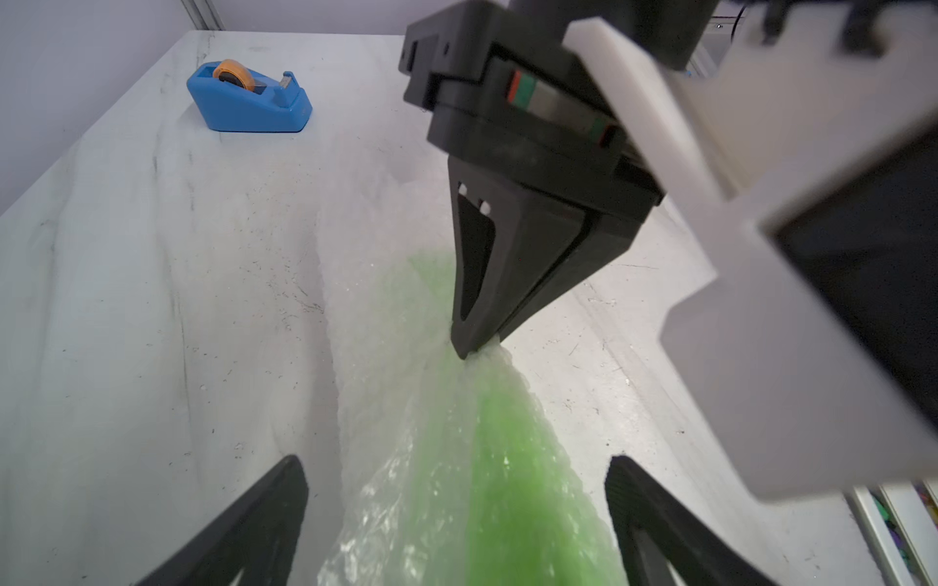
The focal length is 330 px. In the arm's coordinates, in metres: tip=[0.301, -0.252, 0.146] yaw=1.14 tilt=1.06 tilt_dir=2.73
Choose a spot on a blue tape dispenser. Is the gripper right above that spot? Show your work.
Blue tape dispenser: pixel (245, 102)
Going straight down, the gripper lands at: (471, 501)
Gap right in the image: about -0.243 m
Gap up in the image: about 0.357 m
Image right, in the arm's axes = (cos(yaw), sin(yaw)) = (cos(1.14), sin(1.14)) = (0.418, 0.909)
Image up, in the arm's axes = (-sin(yaw), cos(yaw)) = (-0.909, 0.418)
Move = gap right * image right + gap up * image up = -0.243 * (0.418, 0.909) + 0.357 * (-0.909, 0.418) = (-0.426, -0.072) m
Target = tip + move = (0.301, -0.252) + (-0.426, -0.072) = (-0.125, -0.324) m
Length of the move = sqrt((-0.426)^2 + (-0.072)^2) = 0.432 m
Lined up (within 0.02 m)? 0.432 >= 0.02, so no
